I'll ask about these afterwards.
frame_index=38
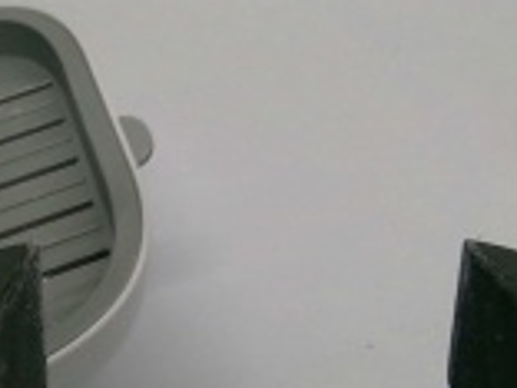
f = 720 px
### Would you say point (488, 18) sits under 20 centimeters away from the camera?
no

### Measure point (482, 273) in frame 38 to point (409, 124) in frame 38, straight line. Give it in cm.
about 20.9 centimeters

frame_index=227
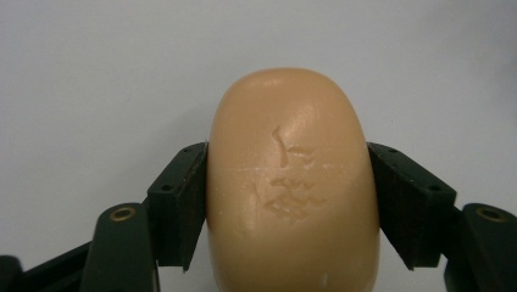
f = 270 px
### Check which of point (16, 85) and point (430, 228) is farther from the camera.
point (16, 85)

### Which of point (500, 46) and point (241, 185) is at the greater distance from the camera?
point (500, 46)

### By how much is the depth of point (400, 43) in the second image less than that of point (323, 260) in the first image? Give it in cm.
4.0 centimeters

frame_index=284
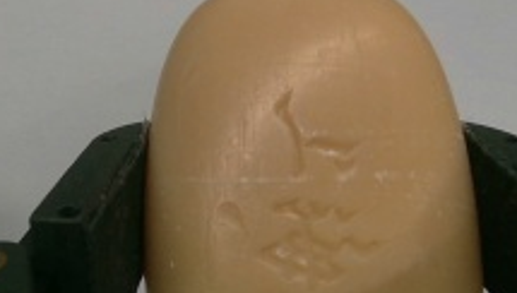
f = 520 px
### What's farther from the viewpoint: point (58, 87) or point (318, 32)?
point (58, 87)

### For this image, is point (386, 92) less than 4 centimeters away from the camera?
no

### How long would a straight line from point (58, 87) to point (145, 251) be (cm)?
about 18.5 centimeters

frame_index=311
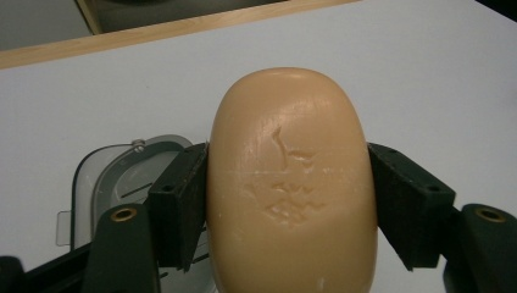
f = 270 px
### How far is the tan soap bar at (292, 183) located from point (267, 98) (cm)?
about 3.0 centimeters

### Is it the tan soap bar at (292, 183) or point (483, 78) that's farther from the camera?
point (483, 78)

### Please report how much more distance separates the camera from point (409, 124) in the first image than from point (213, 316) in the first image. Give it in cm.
about 8.8 centimeters

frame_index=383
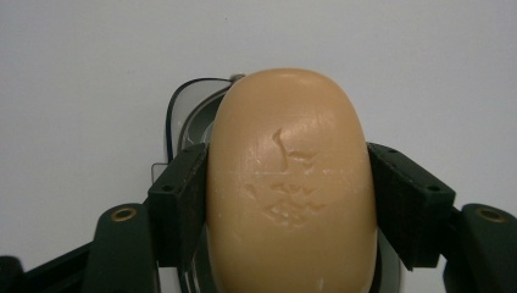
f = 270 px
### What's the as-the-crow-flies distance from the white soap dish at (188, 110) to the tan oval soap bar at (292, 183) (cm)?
about 7.9 centimeters

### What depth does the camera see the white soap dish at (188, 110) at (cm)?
about 13.6 centimeters

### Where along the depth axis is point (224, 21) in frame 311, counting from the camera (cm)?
about 42.0 centimeters

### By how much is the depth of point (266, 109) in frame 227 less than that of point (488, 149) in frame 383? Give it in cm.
9.2 centimeters

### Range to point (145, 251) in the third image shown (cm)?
about 8.8 centimeters

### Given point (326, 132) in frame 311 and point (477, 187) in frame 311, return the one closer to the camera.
point (326, 132) in frame 311

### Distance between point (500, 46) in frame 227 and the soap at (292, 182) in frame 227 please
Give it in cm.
about 22.8 centimeters

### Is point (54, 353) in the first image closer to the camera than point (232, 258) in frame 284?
no

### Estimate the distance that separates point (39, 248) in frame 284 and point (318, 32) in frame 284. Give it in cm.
about 5.5 centimeters

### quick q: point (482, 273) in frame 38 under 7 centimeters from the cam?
no

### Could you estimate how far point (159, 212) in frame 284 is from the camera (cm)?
about 8.4 centimeters

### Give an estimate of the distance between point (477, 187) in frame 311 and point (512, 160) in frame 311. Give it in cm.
about 6.3 centimeters

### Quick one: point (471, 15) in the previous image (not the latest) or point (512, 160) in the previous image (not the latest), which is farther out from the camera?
point (471, 15) in the previous image (not the latest)

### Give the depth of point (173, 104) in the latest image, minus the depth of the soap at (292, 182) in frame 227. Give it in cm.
3.8 centimeters

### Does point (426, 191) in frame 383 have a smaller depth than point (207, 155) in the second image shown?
yes

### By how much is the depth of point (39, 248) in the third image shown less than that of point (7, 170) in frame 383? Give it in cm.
9.9 centimeters

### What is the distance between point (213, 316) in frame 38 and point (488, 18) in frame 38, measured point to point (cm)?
about 24.1 centimeters

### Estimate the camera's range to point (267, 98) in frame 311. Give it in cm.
about 9.0 centimeters

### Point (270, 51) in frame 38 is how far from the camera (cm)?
about 31.9 centimeters

